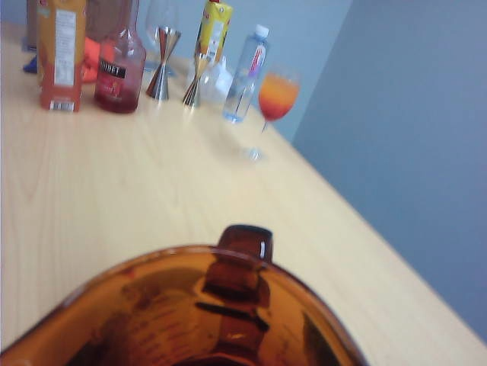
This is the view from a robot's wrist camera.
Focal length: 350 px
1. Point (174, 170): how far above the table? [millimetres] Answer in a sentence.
Measured up from the table, point (174, 170) is at 0 millimeters.
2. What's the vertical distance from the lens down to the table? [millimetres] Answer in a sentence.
The camera is 334 millimeters above the table.
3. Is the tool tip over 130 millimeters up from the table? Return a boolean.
True
